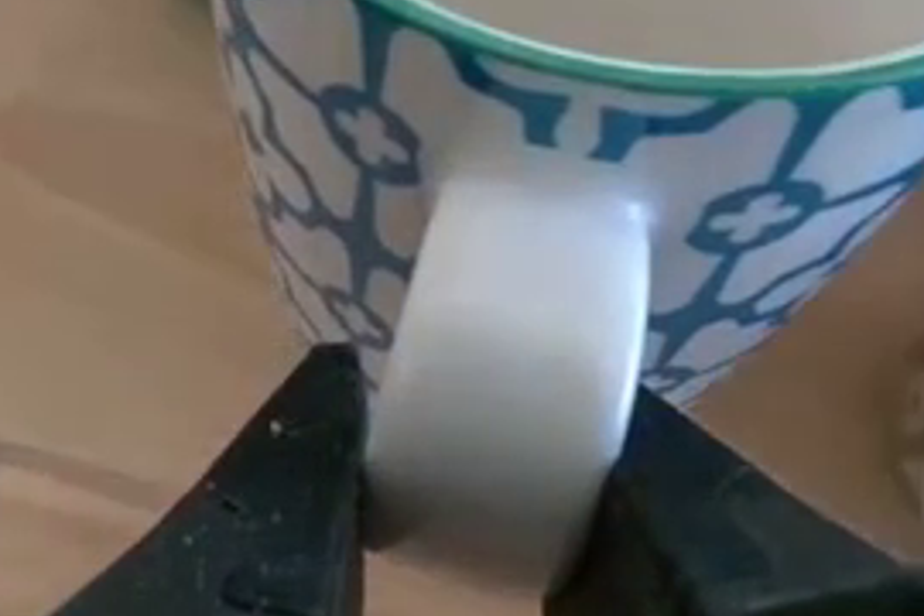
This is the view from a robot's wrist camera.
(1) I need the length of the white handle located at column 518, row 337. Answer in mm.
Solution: 31
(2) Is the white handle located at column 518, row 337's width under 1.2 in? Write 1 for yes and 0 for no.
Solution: 1
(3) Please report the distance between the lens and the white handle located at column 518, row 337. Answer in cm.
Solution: 8
